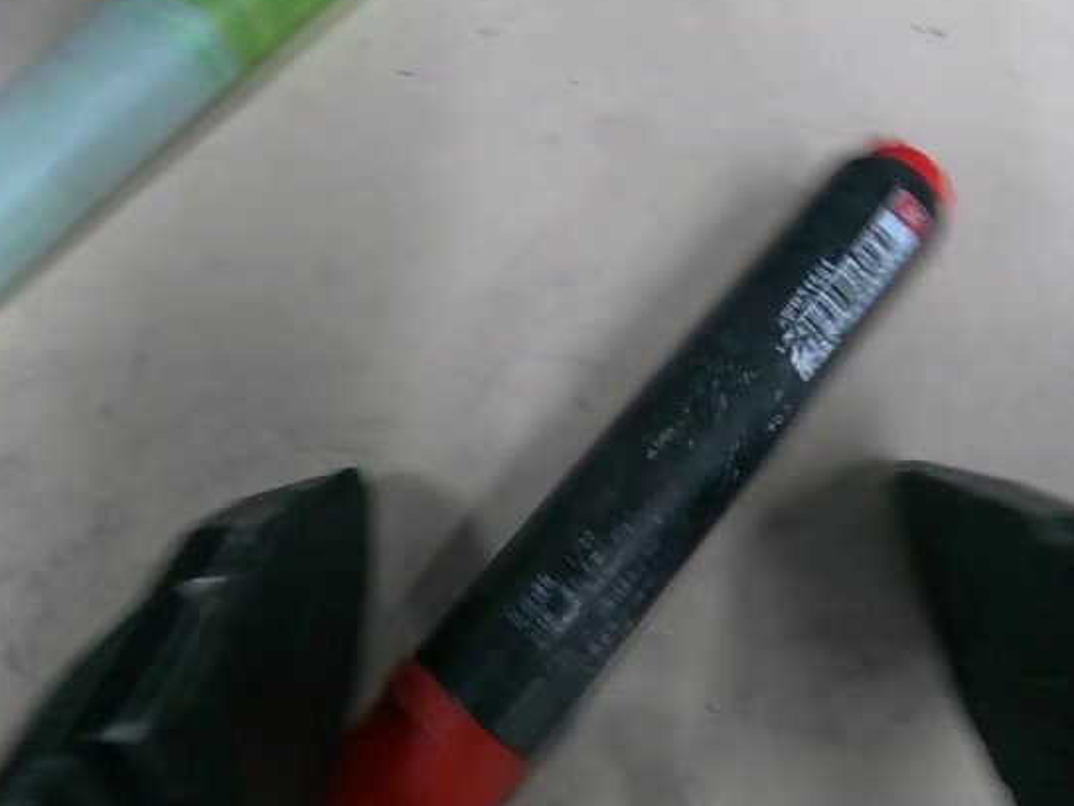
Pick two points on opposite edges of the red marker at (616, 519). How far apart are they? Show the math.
Actual size ≈ 1.7 cm
Edge pixels: (564, 479), (679, 568)
Size in pixels = sqrt((679 - 564)^2 + (568 - 479)^2) = 145 px
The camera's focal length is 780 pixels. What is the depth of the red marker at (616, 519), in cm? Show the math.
Distance from the camera = focal length * actual size / size in pixels = 780 * 1.7 / 145 = 9.1 cm
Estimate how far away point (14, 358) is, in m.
0.115
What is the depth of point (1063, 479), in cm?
9.8
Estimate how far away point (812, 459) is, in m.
0.103
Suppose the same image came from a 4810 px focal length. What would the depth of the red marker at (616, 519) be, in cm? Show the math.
Distance from the camera = focal length * actual size / size in pixels = 4810 * 1.7 / 145 = 56.4 cm
